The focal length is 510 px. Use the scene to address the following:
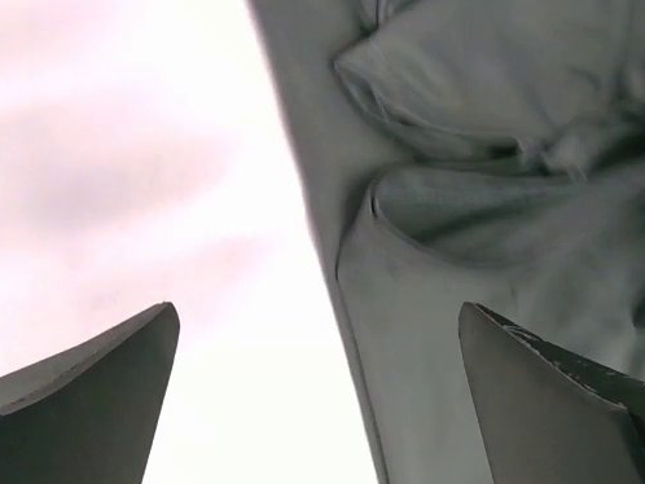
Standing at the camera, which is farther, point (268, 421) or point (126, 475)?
point (268, 421)

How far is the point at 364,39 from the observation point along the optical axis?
25.3 centimetres

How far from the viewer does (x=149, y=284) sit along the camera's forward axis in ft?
0.814

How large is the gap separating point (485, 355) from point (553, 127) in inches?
7.86

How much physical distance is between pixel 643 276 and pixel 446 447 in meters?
0.159

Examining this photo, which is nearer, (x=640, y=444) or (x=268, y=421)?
(x=640, y=444)

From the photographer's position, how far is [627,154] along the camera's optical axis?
292mm

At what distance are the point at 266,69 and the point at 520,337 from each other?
0.184m

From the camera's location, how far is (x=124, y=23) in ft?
0.756

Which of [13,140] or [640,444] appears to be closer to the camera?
[640,444]

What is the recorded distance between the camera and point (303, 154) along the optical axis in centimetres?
25.5

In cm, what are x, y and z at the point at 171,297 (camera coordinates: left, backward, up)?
(7.5, -25.1, -2.7)

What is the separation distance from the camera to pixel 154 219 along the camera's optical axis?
0.244 m

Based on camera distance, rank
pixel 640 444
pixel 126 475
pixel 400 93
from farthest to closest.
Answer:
pixel 400 93, pixel 126 475, pixel 640 444

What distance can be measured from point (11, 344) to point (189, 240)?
9.8cm

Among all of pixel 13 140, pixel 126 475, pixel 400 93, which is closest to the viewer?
pixel 126 475

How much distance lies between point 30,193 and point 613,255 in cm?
31.8

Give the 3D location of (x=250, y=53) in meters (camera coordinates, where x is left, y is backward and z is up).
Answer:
(0.034, -0.243, 0.089)

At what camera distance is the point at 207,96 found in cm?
24.2

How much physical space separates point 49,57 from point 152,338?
0.539 ft

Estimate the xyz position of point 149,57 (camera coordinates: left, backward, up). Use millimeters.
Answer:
(79, -234, 85)

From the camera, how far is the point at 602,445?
0.073m

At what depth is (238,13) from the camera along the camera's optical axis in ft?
0.786
